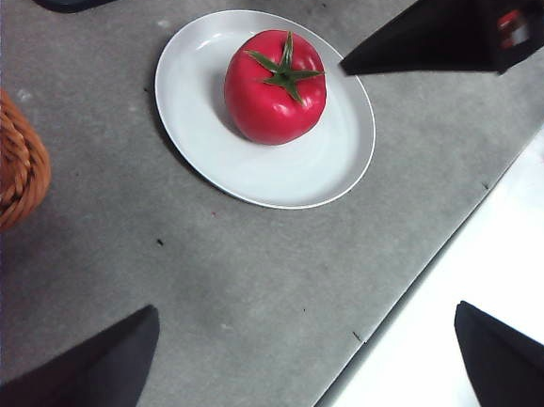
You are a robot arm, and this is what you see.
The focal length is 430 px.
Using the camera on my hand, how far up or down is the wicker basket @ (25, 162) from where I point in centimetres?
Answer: Up 1.8 cm.
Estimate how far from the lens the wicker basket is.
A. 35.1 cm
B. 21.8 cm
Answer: B
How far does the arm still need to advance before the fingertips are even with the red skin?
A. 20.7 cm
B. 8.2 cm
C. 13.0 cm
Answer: A
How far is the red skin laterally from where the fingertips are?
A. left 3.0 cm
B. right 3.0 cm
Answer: A
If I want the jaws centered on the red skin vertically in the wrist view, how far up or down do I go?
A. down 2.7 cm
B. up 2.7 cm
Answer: B
